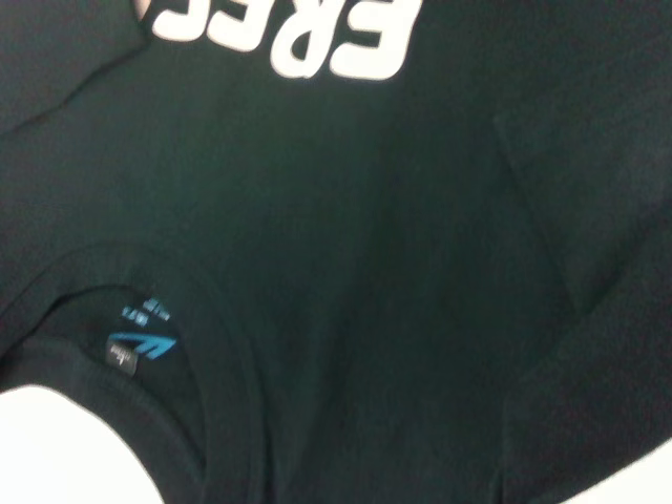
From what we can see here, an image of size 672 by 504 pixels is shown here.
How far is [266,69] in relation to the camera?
29.5cm

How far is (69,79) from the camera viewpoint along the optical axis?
0.361m

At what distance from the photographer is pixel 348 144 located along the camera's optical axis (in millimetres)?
265

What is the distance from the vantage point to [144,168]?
12.56 inches

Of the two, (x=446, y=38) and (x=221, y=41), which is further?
(x=221, y=41)

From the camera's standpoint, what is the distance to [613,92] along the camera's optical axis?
0.217m

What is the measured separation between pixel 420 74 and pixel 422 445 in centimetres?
14.2

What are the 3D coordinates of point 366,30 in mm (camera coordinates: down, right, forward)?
(-94, 10, 271)

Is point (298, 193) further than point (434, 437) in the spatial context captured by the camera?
Yes

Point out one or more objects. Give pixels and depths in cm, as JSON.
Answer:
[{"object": "small blue label", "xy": [143, 348], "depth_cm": 29.1}]

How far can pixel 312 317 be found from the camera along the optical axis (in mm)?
255

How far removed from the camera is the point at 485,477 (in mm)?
212

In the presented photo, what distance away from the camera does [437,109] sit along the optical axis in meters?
0.247

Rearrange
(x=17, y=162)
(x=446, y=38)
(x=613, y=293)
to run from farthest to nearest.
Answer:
(x=17, y=162) > (x=446, y=38) > (x=613, y=293)

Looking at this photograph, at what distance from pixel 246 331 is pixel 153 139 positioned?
0.117m

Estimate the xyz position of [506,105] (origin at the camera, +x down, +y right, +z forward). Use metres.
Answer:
(-0.054, 0.060, 0.234)

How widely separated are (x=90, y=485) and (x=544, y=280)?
0.220m

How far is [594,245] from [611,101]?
5.0 cm
